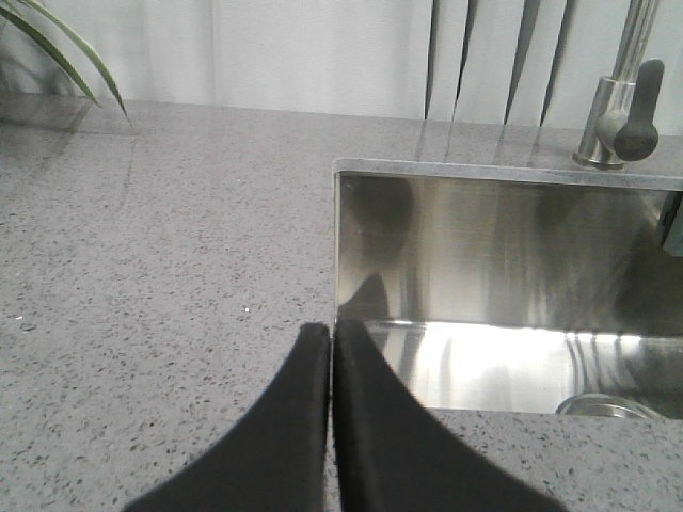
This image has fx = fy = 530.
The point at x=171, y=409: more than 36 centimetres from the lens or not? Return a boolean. False
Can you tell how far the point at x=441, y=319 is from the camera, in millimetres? Around 628 millimetres
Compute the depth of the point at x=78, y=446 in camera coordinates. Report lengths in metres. Around 0.213 metres
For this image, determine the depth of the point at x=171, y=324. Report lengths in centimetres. Around 28.3 centimetres
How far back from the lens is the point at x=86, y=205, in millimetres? Around 406 millimetres
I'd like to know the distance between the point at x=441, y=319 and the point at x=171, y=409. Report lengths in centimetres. Around 44.5 centimetres
